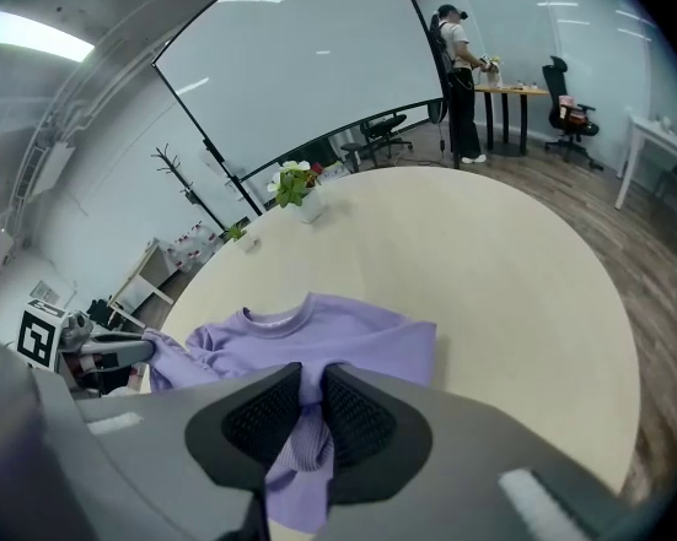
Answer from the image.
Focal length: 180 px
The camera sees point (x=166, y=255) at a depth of 8.0 feet.
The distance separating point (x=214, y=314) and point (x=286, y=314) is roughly 0.7 feet.
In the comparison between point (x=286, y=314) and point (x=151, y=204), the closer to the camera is point (x=286, y=314).
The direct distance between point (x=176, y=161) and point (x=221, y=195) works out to 2.8 feet.
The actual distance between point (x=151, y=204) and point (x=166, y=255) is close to 3.1 feet.
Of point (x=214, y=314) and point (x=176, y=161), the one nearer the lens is point (x=214, y=314).
